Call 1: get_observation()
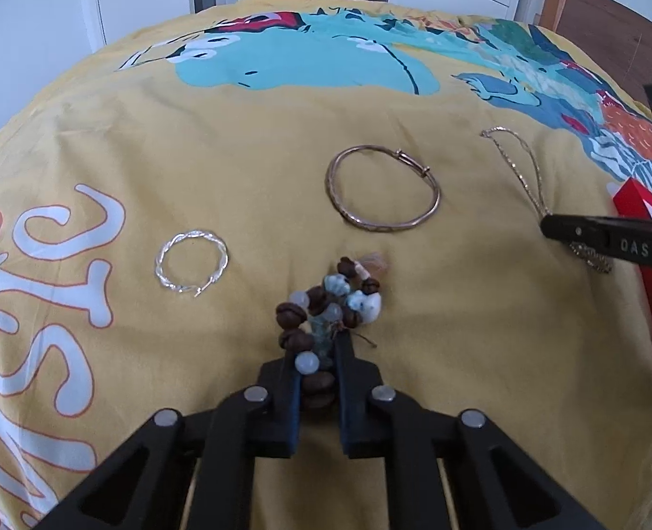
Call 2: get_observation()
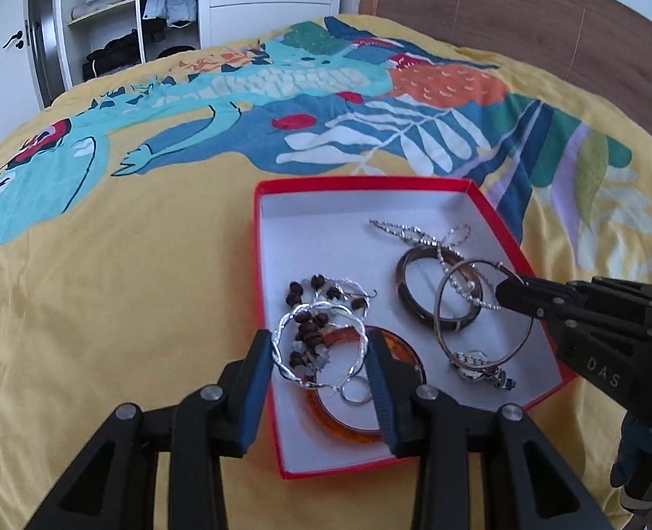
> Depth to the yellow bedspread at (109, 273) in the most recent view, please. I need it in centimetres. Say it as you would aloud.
Twenty centimetres.
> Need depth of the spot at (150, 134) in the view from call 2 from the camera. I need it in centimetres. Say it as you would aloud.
Thirty-five centimetres.
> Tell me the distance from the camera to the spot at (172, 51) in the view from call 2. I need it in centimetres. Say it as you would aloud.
One hundred twenty-one centimetres.
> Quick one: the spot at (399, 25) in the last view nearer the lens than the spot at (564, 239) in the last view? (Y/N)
N.
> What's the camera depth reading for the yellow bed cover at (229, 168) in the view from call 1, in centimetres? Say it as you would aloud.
Seventeen centimetres.
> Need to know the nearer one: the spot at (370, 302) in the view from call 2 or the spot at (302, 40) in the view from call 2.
The spot at (370, 302) in the view from call 2.
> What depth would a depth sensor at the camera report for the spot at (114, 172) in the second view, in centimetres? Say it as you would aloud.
Twenty-eight centimetres.
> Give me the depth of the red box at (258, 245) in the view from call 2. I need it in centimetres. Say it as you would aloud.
Nineteen centimetres.
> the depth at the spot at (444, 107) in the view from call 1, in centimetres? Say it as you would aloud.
Twenty-three centimetres.
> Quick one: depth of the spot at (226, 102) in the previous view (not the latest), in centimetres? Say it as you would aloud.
Twenty-one centimetres.
